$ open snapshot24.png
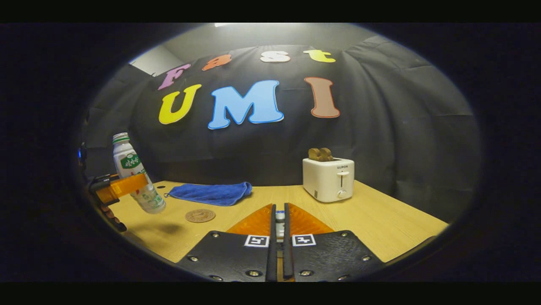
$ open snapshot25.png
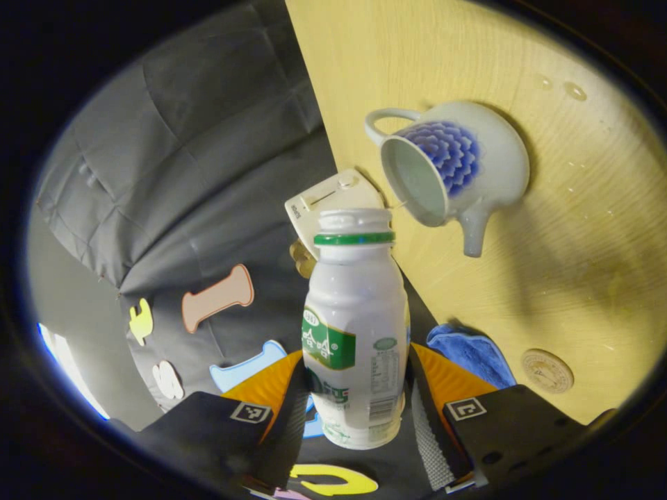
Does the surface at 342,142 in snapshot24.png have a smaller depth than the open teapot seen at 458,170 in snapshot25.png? No
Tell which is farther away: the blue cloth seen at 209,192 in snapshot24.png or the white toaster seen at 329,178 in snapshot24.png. blue cloth
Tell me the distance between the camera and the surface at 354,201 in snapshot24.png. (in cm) 34.5
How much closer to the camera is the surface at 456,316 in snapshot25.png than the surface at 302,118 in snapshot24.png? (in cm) 14.5
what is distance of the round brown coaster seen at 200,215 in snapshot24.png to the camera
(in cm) 30.2
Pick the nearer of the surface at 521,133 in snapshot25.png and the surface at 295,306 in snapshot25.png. surface at 521,133 in snapshot25.png
